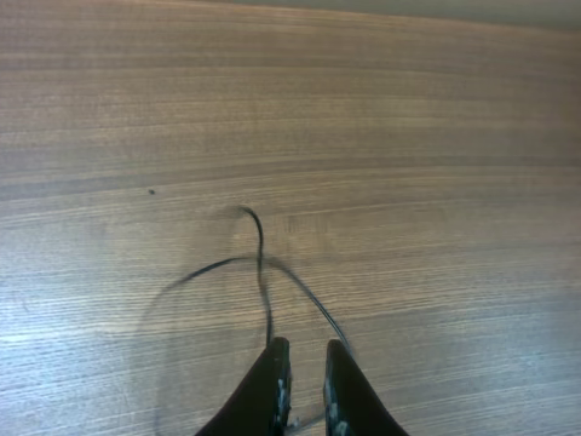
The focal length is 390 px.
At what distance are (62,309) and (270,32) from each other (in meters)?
0.367

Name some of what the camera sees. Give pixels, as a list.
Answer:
- thin black cable (262, 285)

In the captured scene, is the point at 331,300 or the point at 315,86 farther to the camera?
the point at 315,86

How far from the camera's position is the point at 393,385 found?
0.337 meters

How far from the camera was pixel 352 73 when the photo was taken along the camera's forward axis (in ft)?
1.524

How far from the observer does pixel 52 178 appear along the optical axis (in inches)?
14.42

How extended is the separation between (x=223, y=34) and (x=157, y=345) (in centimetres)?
34.5

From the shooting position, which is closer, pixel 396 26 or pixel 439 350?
pixel 439 350

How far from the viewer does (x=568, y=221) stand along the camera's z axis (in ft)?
1.409

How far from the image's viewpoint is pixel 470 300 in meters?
0.376

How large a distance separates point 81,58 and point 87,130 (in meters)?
0.089

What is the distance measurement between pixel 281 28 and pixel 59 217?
1.054 feet

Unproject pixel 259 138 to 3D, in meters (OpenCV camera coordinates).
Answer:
(-0.031, -0.082, 0.412)

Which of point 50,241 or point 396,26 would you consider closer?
point 50,241

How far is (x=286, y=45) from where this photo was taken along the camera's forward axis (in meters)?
0.466

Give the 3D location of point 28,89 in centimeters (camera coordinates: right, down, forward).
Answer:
(-25.7, -12.7, 39.7)

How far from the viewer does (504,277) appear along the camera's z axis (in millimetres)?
391

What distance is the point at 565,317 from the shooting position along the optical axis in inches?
15.12
